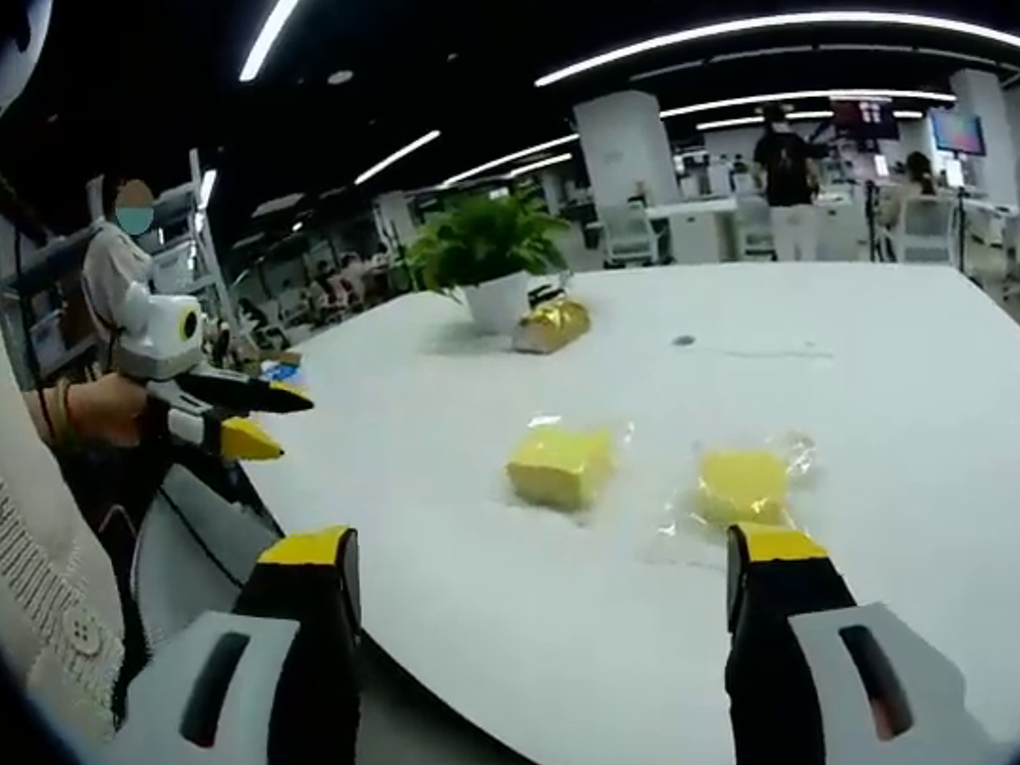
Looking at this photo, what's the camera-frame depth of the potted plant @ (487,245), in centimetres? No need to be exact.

81 centimetres

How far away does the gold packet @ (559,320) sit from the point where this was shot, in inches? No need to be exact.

29 inches

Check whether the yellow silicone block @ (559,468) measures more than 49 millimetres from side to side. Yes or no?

yes

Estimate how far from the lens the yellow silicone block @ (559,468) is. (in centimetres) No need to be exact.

35 centimetres

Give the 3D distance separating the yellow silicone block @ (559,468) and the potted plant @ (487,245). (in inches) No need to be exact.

23 inches

